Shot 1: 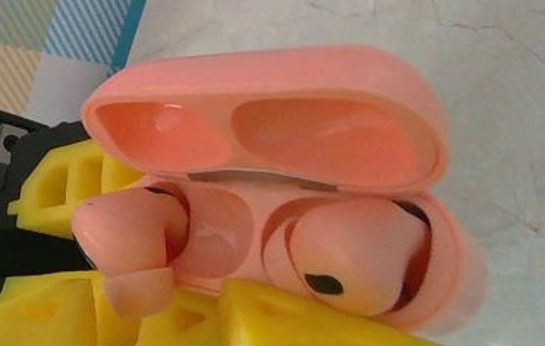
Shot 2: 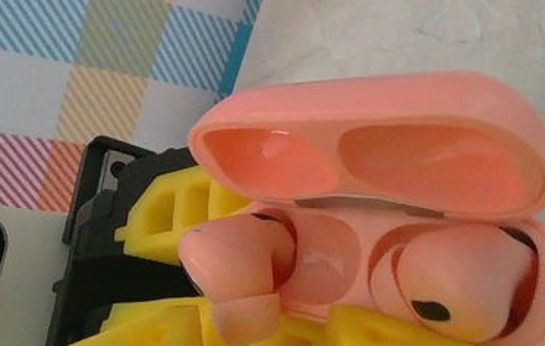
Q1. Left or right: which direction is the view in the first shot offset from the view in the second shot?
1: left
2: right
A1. 2

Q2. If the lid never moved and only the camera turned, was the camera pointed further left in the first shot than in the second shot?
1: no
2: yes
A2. 1

